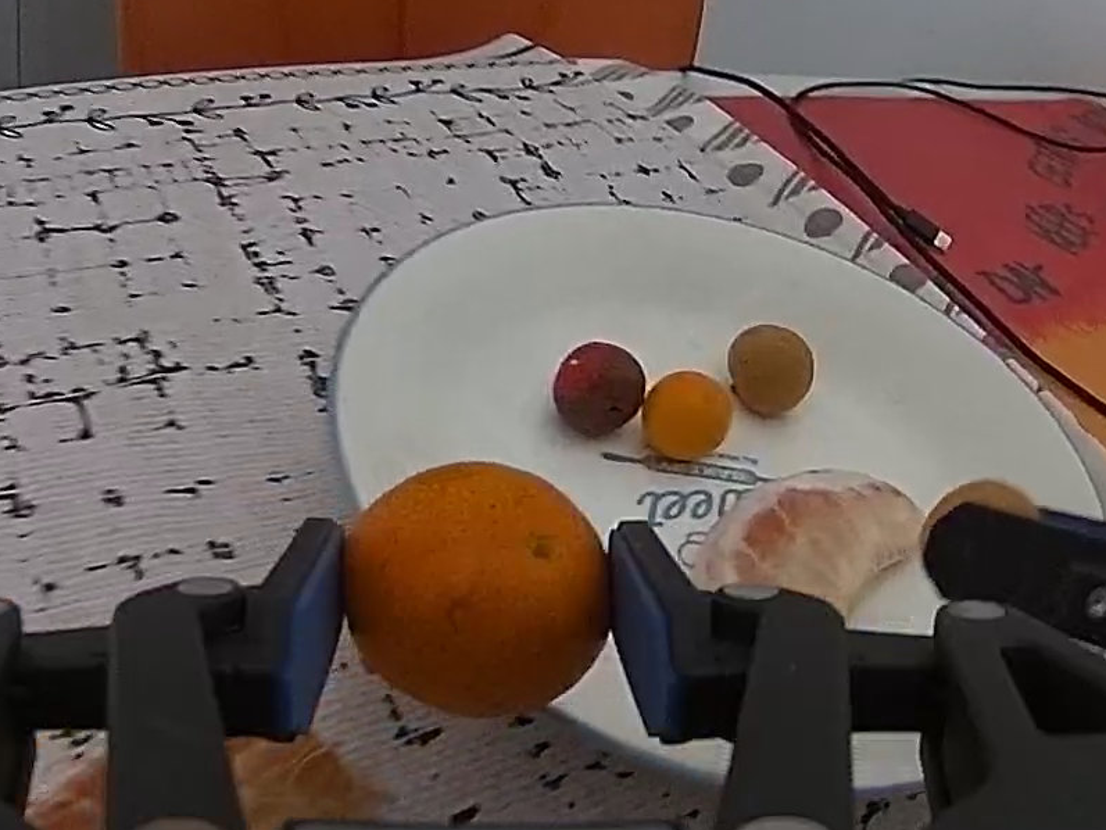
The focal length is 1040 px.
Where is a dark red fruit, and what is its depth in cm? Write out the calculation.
Position in the image: (597, 385)
Endpoints: (558, 420), (635, 358)
Size in the image = √((635 − 558)² + (420 − 358)²) = 99 px
Physical size ≈ 2.6 cm
Depth = focal length × physical size / size in the image = 1040 × 2.6 / 99 = 27.3 cm
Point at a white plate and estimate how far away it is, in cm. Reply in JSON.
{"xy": [436, 329], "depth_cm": 27.3}
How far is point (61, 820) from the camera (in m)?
0.154
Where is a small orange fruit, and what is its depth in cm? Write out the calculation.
Position in the image: (687, 415)
Endpoints: (641, 417), (732, 417)
Size in the image = 732 − 641 = 91 px
Physical size ≈ 2.5 cm
Depth = focal length × physical size / size in the image = 1040 × 2.5 / 91 = 28.6 cm
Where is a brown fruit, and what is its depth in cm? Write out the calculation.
Position in the image: (770, 367)
Endpoints: (771, 324), (771, 418)
Size in the image = 418 − 324 = 94 px
Physical size ≈ 2.8 cm
Depth = focal length × physical size / size in the image = 1040 × 2.8 / 94 = 31.0 cm
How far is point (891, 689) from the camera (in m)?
0.091
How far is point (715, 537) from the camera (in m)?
0.235
